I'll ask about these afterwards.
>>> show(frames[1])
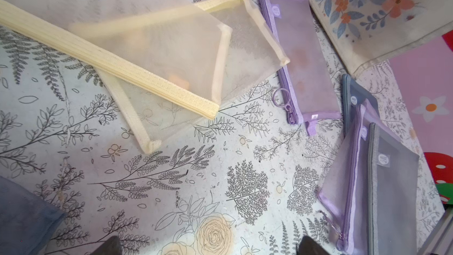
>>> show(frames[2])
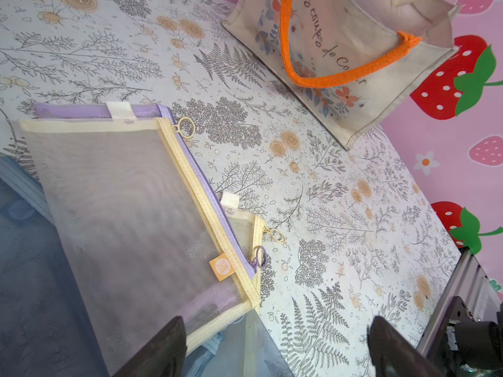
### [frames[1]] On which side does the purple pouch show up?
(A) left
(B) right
B

